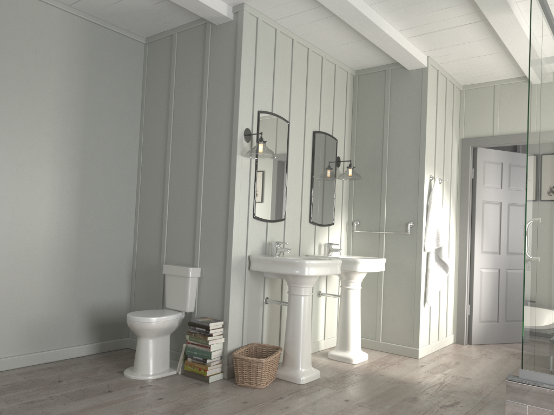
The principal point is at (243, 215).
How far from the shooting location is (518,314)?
207 inches

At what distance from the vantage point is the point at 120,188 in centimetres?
416

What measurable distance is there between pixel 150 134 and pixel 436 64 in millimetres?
2789

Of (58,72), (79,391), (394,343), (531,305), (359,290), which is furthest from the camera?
(394,343)

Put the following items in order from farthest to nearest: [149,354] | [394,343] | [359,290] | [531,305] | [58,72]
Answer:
[394,343] → [359,290] → [58,72] → [149,354] → [531,305]

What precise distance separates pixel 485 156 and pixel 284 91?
2578 millimetres

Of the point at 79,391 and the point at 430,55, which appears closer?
the point at 79,391

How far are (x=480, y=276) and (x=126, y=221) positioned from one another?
3721mm

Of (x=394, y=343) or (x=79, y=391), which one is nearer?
(x=79, y=391)

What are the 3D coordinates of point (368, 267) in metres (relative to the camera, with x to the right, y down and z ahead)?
(1.04, 0.44, 3.99)

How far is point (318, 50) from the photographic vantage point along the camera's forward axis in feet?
14.3

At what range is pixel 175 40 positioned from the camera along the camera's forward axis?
4.05 m

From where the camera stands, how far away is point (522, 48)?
3.92m

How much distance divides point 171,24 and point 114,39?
20.3 inches

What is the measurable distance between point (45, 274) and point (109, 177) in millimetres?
956

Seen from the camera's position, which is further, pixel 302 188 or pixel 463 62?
pixel 463 62

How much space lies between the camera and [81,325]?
3.89 metres

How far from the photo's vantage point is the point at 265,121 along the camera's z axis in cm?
377

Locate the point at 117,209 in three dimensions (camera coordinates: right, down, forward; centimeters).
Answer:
(-109, -4, 413)

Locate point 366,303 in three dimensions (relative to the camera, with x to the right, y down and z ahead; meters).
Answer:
(1.21, 0.87, 4.69)

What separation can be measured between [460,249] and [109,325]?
365 centimetres

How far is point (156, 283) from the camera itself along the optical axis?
4.04 m

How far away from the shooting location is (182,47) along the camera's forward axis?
4004 mm
